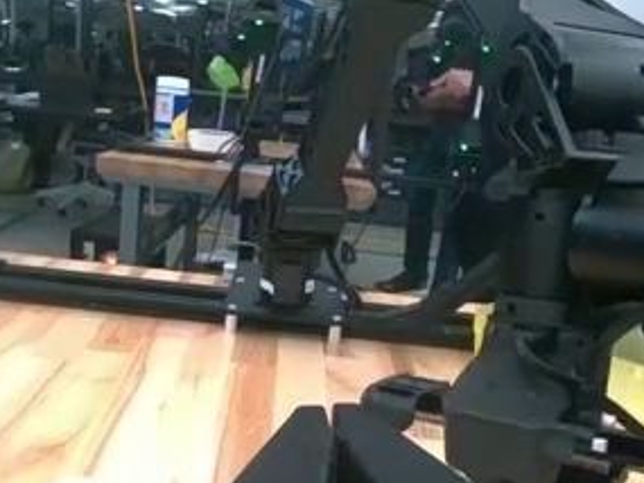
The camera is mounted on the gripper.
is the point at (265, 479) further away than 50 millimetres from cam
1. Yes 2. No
1. Yes
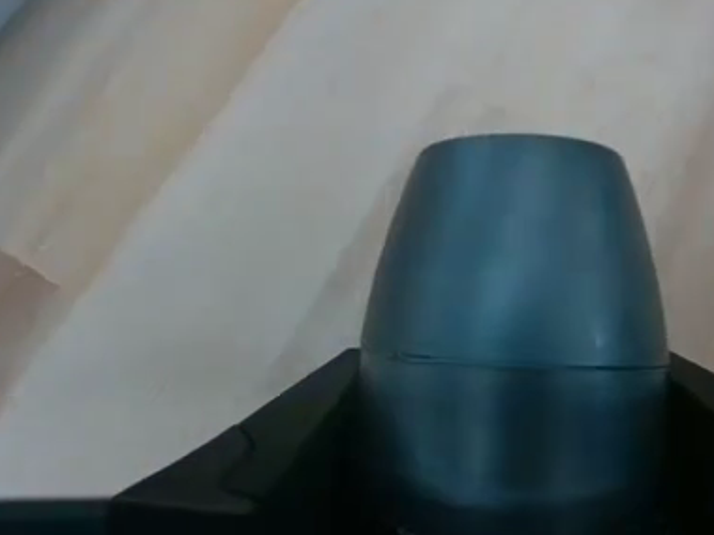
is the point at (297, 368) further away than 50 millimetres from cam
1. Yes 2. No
1. Yes
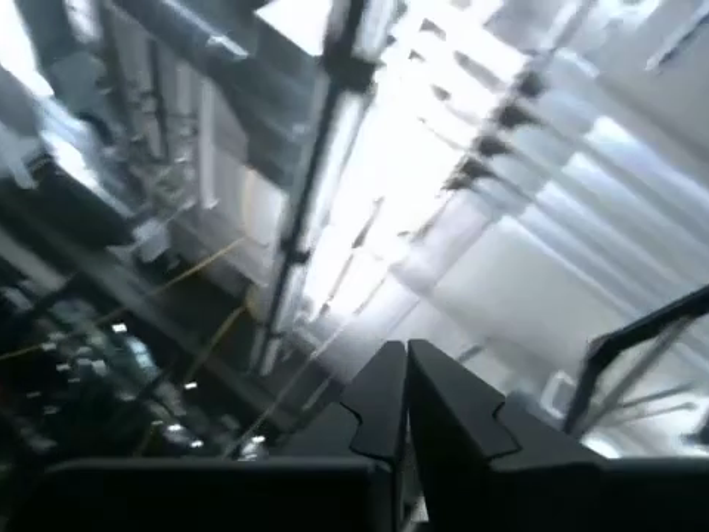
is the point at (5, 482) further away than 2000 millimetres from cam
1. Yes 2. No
1. Yes
